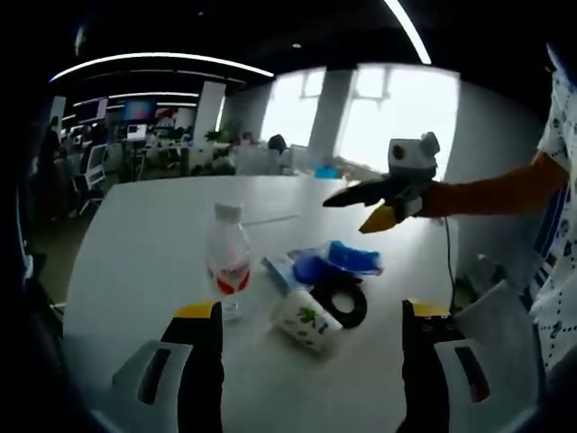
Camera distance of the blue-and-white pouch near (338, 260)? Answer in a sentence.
The range from the camera to the blue-and-white pouch near (338, 260) is 0.396 meters.
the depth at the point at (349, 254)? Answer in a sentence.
The camera is separated from the point at (349, 254) by 0.414 meters.
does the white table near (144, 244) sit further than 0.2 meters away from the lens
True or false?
true
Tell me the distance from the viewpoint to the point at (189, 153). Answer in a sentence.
The scene depth at the point at (189, 153) is 2.383 meters.
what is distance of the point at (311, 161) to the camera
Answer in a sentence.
The estimated depth of the point at (311, 161) from the camera is 2.167 meters.
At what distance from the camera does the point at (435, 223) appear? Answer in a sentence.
From the viewpoint of this photo, the point at (435, 223) is 1.139 meters away.
